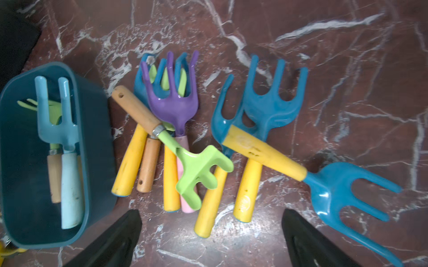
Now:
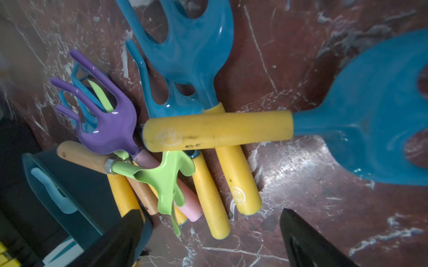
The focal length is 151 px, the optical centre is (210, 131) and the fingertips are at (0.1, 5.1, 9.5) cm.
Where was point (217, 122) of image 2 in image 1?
[274, 151]
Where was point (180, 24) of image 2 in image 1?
[275, 96]
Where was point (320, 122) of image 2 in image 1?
[316, 181]
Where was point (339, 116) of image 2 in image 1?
[323, 181]
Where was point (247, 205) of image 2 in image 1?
[246, 214]
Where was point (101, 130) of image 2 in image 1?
[166, 102]
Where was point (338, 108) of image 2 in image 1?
[323, 178]
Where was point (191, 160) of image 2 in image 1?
[231, 163]
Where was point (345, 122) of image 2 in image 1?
[326, 186]
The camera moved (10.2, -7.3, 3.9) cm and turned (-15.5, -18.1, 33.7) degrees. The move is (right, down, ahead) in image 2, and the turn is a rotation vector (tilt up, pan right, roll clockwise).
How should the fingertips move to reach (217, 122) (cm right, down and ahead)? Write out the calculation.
In image 1: (274, 151)
Lens distortion: small
With the camera's turn undone = (274, 151) rotated by (15.5, 18.1, -33.7) degrees = (330, 46)
Parallax in x = 330 - 217 = 113 px
Pixels from centre = 330 - 210 = 120 px
Depth = (focal length * move right - pixels from centre * move ahead) / parallax = (151 * 10.2 - 120 * 3.9) / 113 = (1540.2 - 468) / 113 = 1072.2 / 113 = 9.5 cm
Right of the camera = (x - centre x) * depth / focal length = (217 - 210) * 9.5 / 151 = 0.4 cm
Down from the camera = (y - centre y) * depth / focal length = (122 - 131) * 9.5 / 151 = -0.6 cm
Offset = (right, down, depth) - fingertips = (0.4, -0.6, 9.5) - (0.1, 5.1, 9.5) = (0.3, -5.7, 0.0) cm
Between the fingers? no
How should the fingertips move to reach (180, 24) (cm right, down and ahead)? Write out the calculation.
In image 1: (275, 96)
Lens distortion: small
With the camera's turn undone = (275, 96) rotated by (15.5, 18.1, -33.7) degrees = (297, -23)
Parallax in x = 297 - 180 = 117 px
Pixels from centre = 297 - 210 = 87 px
Depth = (focal length * move right - pixels from centre * move ahead) / parallax = (151 * 10.2 - 87 * 3.9) / 117 = (1540.2 - 339.3) / 117 = 1200.9 / 117 = 10.3 cm
Right of the camera: about -2.0 cm
Down from the camera: about -6.8 cm
Offset = (right, down, depth) - fingertips = (-2.0, -6.8, 10.3) - (0.1, 5.1, 9.5) = (-2.1, -11.9, 0.8) cm
Between the fingers? no
